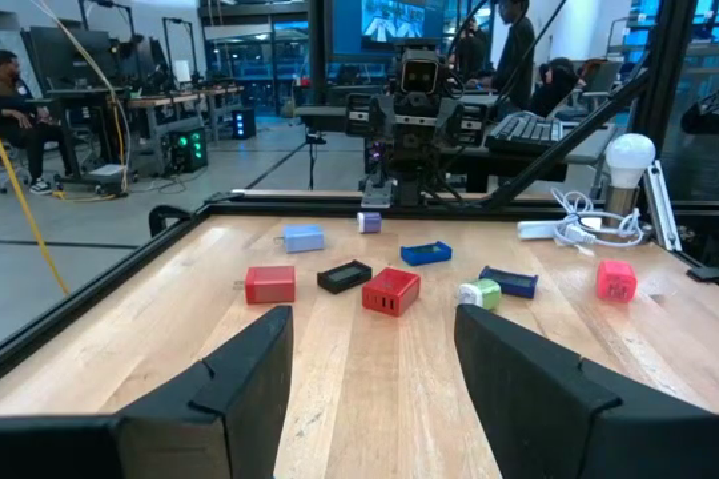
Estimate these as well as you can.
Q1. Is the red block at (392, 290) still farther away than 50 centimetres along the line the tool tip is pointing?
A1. No.

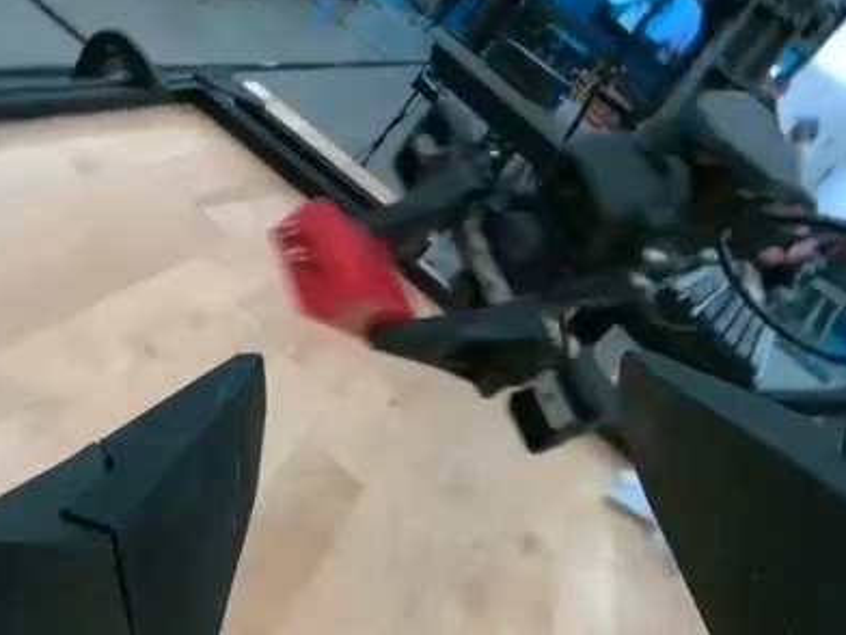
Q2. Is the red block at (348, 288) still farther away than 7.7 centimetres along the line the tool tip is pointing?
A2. Yes.

